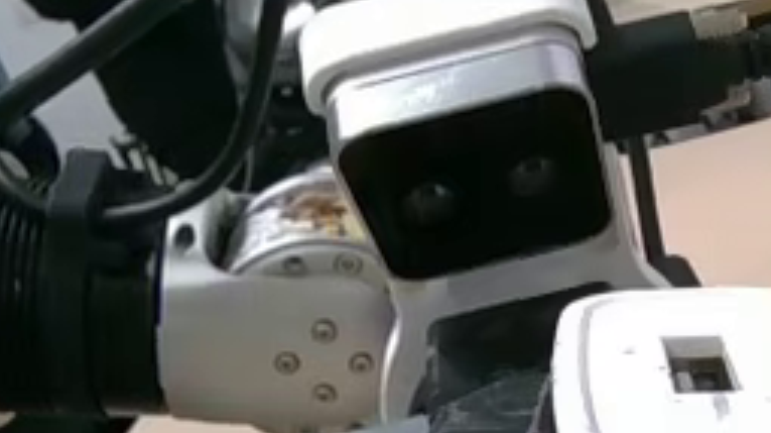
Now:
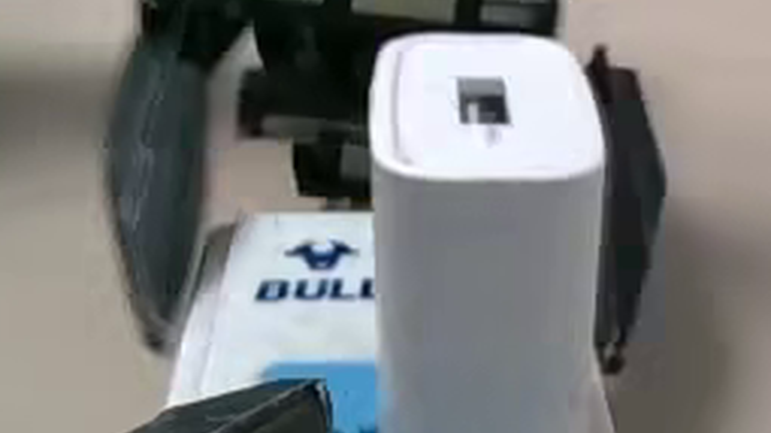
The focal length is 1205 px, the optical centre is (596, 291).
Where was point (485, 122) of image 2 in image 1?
moved
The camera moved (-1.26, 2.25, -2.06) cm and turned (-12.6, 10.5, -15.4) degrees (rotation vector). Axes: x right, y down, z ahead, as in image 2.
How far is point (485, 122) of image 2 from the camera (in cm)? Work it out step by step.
Same point in image 1: it moved, so can't triangulate
Depth ≈ 13.1 cm
